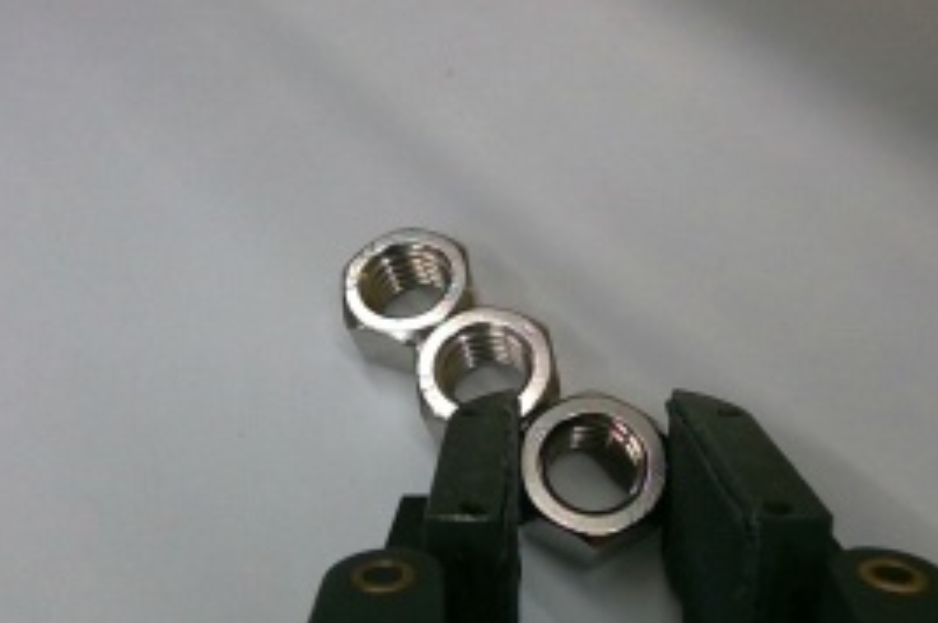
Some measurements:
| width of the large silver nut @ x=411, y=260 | 23 mm |
